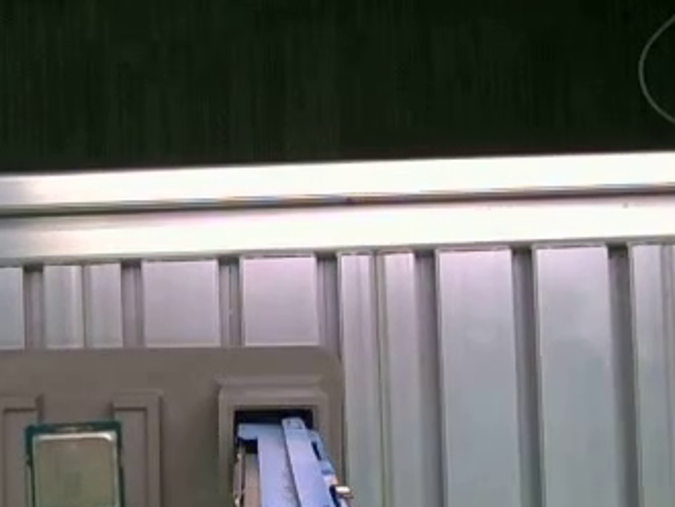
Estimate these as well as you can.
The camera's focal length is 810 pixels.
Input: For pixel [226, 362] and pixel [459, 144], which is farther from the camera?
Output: Pixel [459, 144] is further.
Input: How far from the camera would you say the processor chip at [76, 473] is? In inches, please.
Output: Roughly 11.6 inches from the viewpoint.
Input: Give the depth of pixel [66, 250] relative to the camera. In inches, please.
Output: Maybe 12.5 inches.
